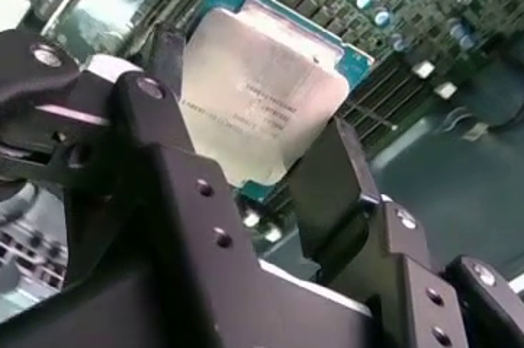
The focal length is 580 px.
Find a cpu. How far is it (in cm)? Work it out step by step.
Position in the image: (267, 84)
Endpoints: (184, 49), (320, 132)
Size in pixels = sqrt((320 - 184)^2 + (132 - 49)^2) = 159 px
Actual size: about 4.3 cm
Distance from the camera = focal length * actual size / size in pixels = 580 * 4.3 / 159 = 15.7 cm
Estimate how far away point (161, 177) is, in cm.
8.9
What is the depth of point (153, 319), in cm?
7.5
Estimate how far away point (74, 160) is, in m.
0.111
